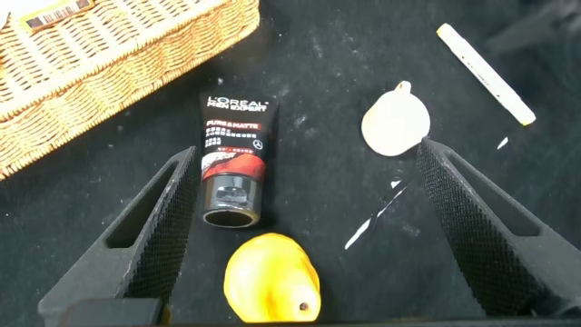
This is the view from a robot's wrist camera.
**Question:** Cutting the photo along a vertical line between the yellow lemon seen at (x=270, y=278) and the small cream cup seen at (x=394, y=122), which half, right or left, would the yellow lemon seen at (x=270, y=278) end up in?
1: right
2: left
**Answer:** 2

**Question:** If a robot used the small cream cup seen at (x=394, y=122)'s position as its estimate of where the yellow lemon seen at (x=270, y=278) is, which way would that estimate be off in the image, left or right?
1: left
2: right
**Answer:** 2

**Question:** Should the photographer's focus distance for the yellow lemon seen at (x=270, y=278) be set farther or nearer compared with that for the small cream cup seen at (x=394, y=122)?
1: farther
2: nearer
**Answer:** 2

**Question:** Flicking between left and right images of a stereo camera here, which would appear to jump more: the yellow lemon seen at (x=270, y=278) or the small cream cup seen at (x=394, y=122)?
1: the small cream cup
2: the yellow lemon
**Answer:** 2

